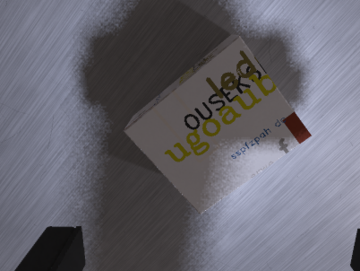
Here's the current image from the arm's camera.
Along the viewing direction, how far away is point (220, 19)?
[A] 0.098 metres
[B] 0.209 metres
[B] 0.209 metres
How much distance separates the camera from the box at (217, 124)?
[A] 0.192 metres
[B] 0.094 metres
[A] 0.192 metres
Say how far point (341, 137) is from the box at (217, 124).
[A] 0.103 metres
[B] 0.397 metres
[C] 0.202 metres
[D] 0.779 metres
[A] 0.103 metres
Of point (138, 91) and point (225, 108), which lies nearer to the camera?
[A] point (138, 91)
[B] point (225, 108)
[B] point (225, 108)
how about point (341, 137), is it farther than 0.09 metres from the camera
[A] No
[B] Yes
[B] Yes
